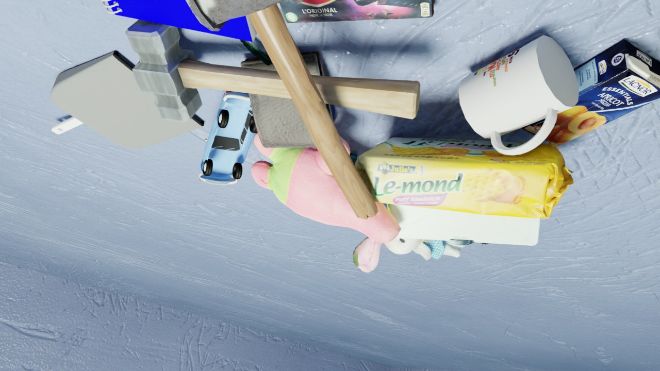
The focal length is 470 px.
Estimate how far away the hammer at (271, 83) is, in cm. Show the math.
Edges: (131, 48), (419, 97)
Real size across the line of sight: about 31.8 cm
Size in the image = sqrt((419 - 131)^2 + (97 - 48)^2) = 292 px
Distance from the camera = focal length * real size / size in the image = 470 * 31.8 / 292 = 51.2 cm
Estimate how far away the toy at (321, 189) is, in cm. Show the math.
Edges: (255, 136), (390, 241)
Real size across the line of sight: about 24.3 cm
Size in the image = sqrt((390 - 255)^2 + (241 - 136)^2) = 171 px
Distance from the camera = focal length * real size / size in the image = 470 * 24.3 / 171 = 66.8 cm
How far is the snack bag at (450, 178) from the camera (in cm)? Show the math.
Edges: (358, 171), (573, 182)
Real size across the line of sight: about 25.8 cm
Size in the image = sqrt((573 - 358)^2 + (182 - 171)^2) = 215 px
Distance from the camera = focal length * real size / size in the image = 470 * 25.8 / 215 = 56.4 cm
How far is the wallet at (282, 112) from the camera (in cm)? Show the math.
Edges: (302, 52), (302, 147)
Real size across the line of sight: about 11.6 cm
Size in the image = 147 - 52 = 95 px
Distance from the camera = focal length * real size / size in the image = 470 * 11.6 / 95 = 57.4 cm
